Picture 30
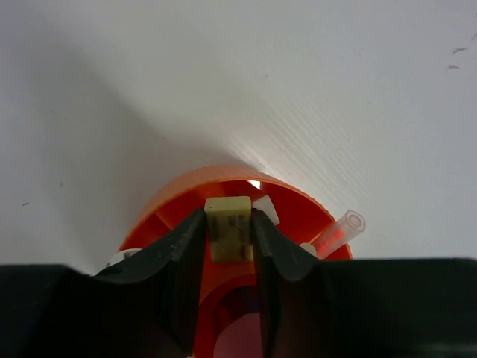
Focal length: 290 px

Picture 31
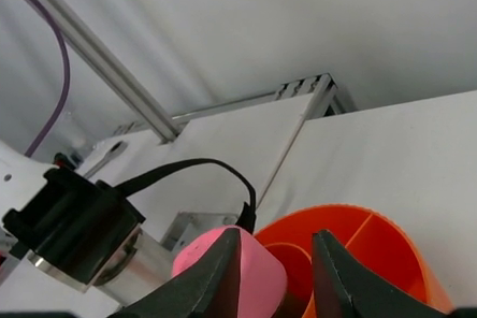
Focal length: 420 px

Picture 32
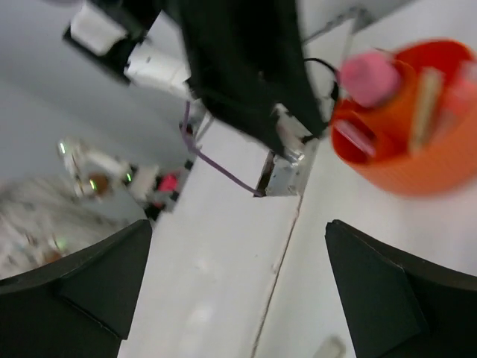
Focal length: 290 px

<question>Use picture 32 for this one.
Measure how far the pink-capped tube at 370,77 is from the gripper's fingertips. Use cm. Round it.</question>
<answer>The gap is 19 centimeters.</answer>
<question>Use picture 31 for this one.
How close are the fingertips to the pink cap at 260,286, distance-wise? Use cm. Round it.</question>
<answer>About 4 centimeters straight-line.</answer>
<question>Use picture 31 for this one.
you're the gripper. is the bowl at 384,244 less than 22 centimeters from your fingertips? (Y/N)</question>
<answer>Y</answer>
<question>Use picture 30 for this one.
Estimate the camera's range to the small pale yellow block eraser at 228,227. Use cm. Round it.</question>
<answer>Estimated at 14 centimeters.</answer>
